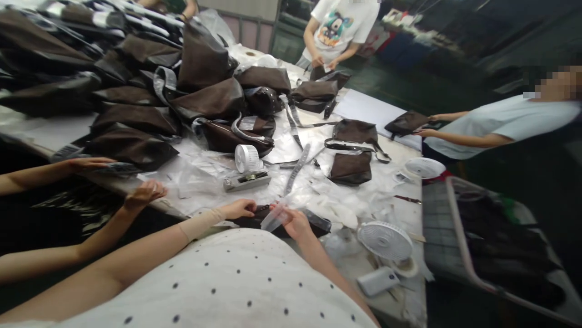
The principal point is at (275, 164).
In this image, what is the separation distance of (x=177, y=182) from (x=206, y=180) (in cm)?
13.6

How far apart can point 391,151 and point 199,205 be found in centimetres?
129.3

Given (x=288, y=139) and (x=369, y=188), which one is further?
(x=288, y=139)

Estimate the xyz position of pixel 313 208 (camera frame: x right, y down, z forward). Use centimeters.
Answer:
(17.6, 27.1, 67.1)

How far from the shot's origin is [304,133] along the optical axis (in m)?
0.96

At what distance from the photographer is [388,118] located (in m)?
1.25

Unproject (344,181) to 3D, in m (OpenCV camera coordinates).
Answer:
(0.361, 0.119, 0.758)

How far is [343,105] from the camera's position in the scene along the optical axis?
1.25 metres

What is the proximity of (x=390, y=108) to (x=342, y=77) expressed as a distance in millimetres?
588

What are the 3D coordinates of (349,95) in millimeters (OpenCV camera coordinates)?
(710, -870, 1391)

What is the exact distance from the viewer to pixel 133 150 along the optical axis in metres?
0.56

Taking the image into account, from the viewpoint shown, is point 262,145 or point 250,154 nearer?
point 250,154

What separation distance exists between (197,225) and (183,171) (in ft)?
1.28

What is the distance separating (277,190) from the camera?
707 millimetres

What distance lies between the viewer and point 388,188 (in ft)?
2.66

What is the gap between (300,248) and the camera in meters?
0.37

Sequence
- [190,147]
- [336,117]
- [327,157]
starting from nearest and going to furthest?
[190,147]
[327,157]
[336,117]

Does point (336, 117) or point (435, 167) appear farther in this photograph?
point (336, 117)

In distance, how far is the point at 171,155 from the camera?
0.67m

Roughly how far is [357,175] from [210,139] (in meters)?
0.77

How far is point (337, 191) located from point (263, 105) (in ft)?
2.52

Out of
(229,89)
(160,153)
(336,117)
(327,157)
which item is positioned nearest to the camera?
(160,153)

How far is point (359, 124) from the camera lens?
1026mm
